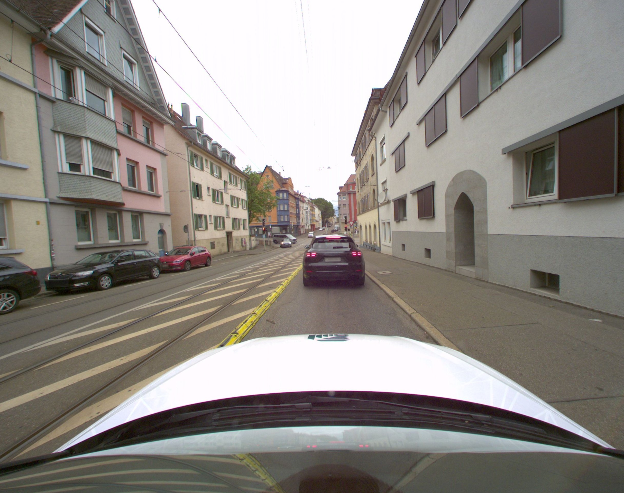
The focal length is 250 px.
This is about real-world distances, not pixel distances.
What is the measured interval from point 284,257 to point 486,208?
17108mm

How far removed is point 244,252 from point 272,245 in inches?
572

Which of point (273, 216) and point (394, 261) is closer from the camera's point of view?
point (394, 261)

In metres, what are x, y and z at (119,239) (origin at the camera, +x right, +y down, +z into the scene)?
(-11.34, -0.42, 15.40)

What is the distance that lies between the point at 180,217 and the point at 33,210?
1201 cm

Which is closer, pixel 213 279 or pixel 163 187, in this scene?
pixel 213 279

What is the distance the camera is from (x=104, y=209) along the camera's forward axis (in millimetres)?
14214

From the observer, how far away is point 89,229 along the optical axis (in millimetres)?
13584

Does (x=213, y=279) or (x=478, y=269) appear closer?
(x=478, y=269)

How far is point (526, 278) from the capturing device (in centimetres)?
517

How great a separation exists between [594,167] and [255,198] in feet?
133

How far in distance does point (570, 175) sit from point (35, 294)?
12.8 metres

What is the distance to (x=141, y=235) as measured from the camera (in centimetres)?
1708

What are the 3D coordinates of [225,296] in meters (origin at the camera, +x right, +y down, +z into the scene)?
(-2.39, 1.36, 7.11)

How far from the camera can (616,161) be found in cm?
334

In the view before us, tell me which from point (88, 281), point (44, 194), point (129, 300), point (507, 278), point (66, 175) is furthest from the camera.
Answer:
point (66, 175)

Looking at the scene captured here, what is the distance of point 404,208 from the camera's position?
47.3 ft

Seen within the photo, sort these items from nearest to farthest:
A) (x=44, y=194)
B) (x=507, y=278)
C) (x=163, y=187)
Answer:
(x=507, y=278) < (x=44, y=194) < (x=163, y=187)

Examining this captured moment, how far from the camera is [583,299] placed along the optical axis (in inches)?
157

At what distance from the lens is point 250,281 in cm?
949

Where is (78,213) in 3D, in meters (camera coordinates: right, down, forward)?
(-11.83, -1.66, 13.27)

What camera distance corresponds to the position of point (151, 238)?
17.7 metres

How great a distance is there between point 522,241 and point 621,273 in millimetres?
1893
